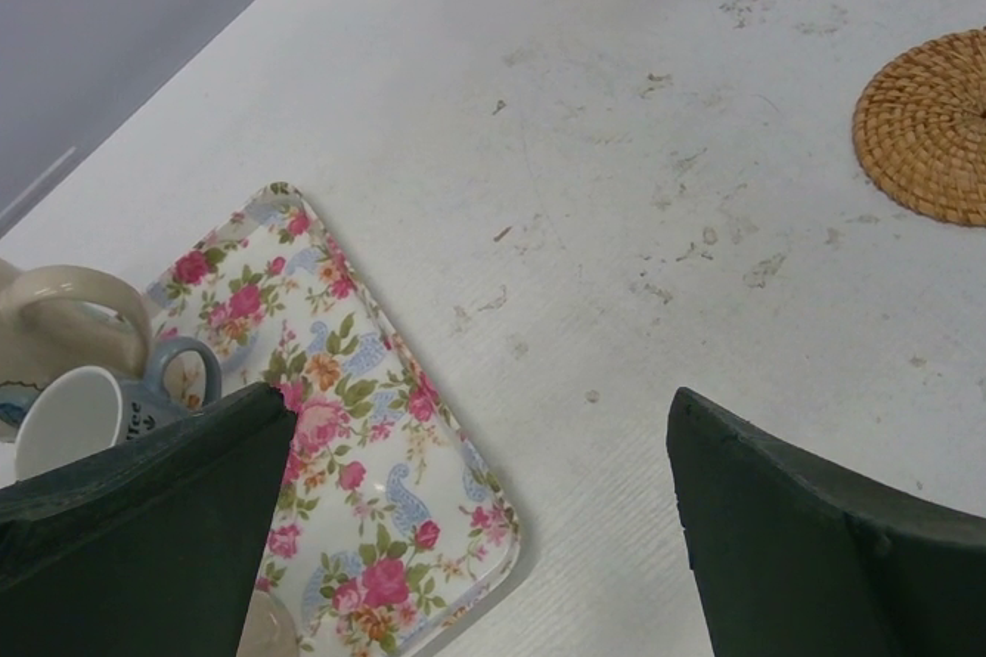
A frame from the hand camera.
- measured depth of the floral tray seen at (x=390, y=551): 315mm.
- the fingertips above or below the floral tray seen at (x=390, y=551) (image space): Above.
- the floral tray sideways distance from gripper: 46mm to the left.
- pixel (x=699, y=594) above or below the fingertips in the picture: Below.
